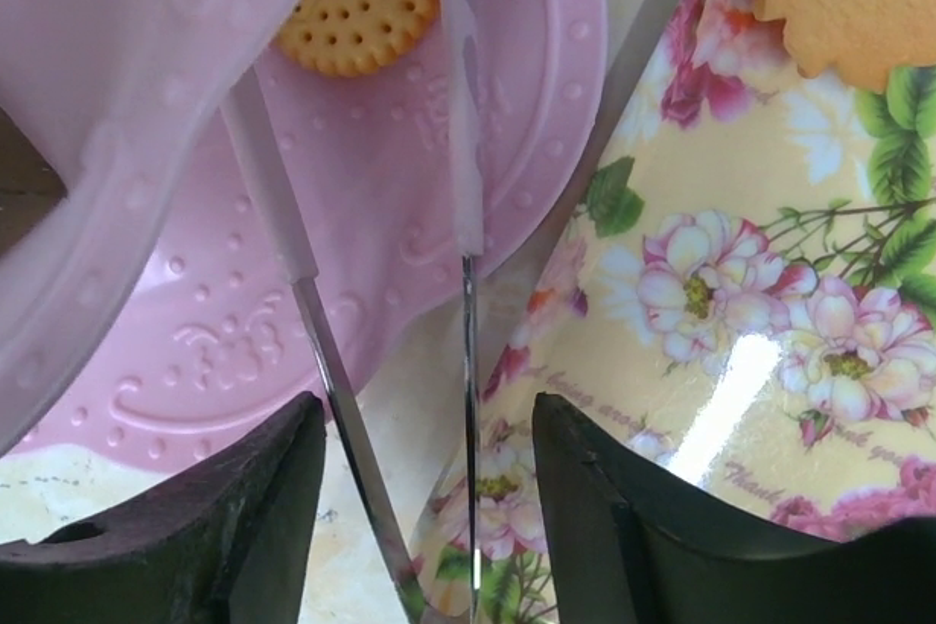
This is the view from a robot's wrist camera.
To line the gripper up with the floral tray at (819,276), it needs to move 3.6 inches to the right.
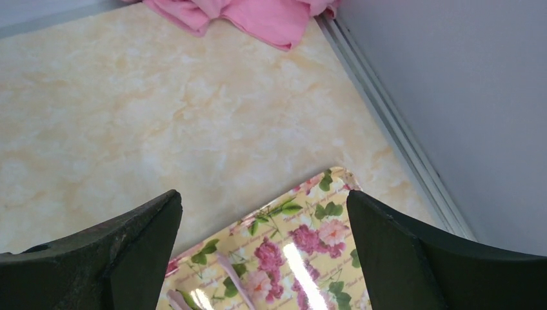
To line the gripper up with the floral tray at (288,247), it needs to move 0.8 inches to the right.
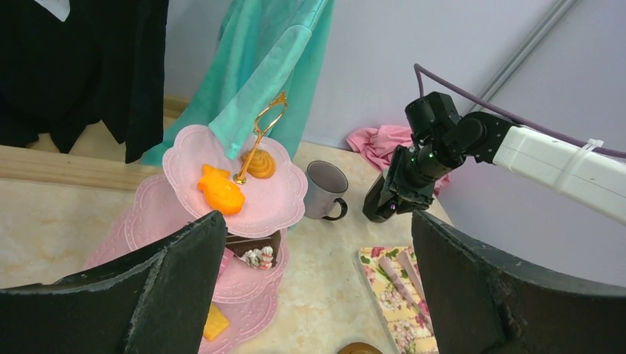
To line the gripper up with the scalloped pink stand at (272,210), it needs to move 1.9 inches to the left.
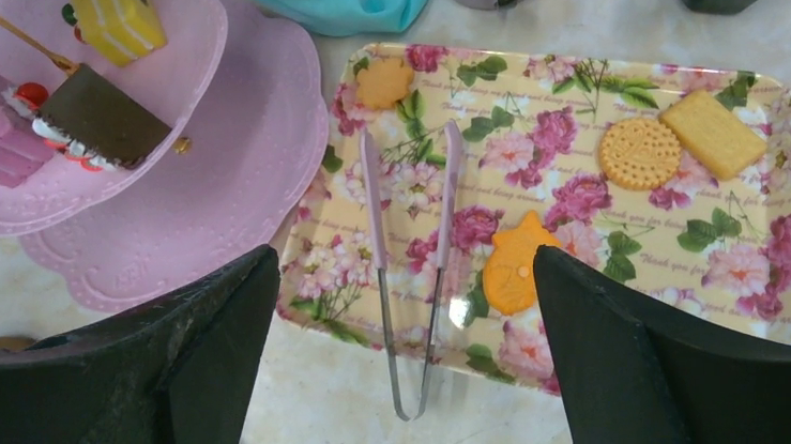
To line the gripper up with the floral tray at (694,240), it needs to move 6.5 inches to the right.
